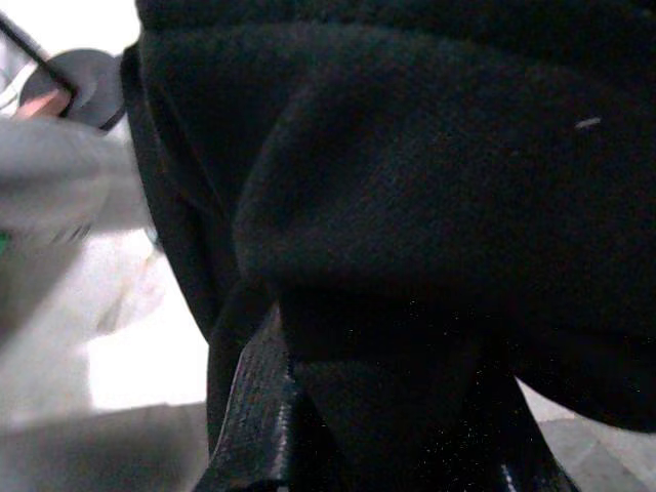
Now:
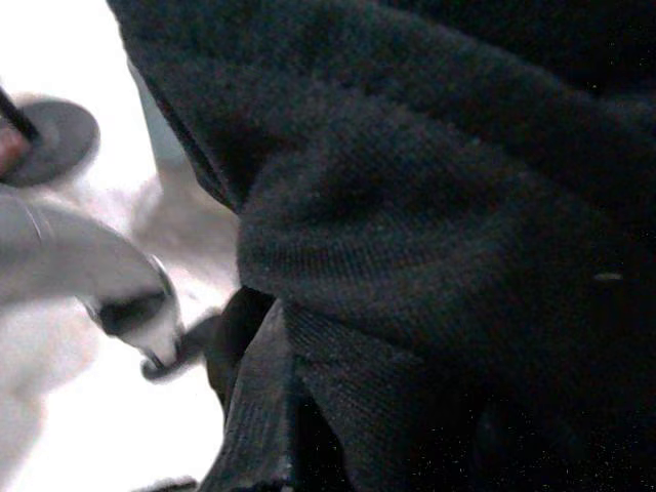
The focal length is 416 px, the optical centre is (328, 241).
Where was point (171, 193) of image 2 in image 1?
hidden
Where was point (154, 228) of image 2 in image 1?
hidden
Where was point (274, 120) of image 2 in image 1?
moved
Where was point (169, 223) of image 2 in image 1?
hidden
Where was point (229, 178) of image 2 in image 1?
on the gripper
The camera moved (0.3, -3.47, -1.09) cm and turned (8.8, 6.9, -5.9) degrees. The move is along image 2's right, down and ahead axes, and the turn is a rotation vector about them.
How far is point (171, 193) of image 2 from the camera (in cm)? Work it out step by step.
In image 1: hidden, so can't triangulate
Depth ≈ 92.7 cm
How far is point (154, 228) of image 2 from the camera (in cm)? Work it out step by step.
In image 1: hidden, so can't triangulate
Depth ≈ 88.5 cm
